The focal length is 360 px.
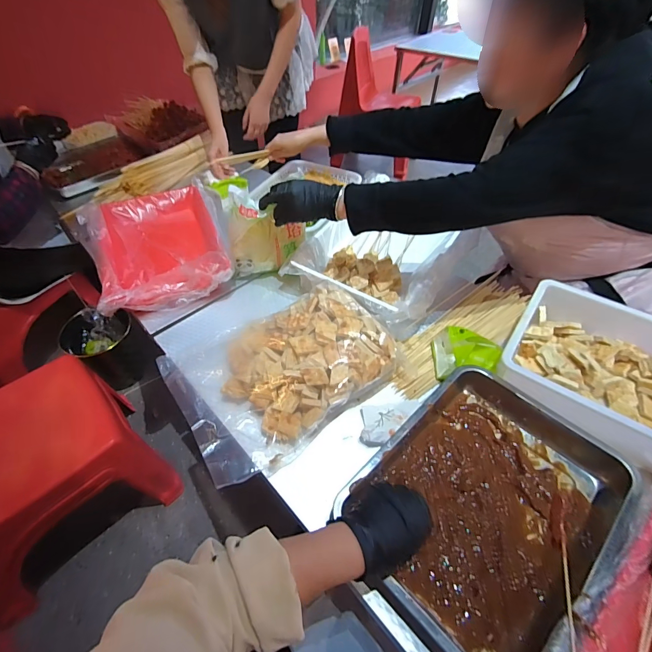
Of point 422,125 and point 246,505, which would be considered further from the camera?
point 246,505

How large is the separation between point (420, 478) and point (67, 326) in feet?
3.853

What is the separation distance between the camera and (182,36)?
3.190ft

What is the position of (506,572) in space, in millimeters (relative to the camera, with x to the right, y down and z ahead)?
(218, 304, 473)

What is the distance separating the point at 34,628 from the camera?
0.798 m

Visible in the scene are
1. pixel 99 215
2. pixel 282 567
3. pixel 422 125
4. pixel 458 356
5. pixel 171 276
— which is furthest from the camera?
pixel 422 125

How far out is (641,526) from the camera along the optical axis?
0.466 meters

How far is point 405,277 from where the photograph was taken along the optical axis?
30.55 inches

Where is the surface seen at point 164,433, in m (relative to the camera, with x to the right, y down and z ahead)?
(-0.532, 0.352, 1.136)

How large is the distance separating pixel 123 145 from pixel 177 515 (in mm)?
1203

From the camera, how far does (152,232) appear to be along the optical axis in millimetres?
896

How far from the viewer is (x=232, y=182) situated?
1017 mm

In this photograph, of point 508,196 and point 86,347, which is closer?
point 508,196

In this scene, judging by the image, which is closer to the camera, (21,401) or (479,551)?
(479,551)

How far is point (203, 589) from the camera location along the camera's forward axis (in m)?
0.289

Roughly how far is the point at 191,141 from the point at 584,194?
1088 millimetres

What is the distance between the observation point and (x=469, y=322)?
74.7 centimetres

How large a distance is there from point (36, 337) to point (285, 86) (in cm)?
122.0

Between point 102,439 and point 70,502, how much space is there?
0.480 ft

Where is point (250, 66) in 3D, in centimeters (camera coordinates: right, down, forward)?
(-24.0, -81.5, 111.9)

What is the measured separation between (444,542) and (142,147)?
1.378m

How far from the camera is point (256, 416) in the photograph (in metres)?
0.581

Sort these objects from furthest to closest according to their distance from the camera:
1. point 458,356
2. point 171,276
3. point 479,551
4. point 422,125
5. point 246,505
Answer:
point 246,505, point 422,125, point 171,276, point 458,356, point 479,551
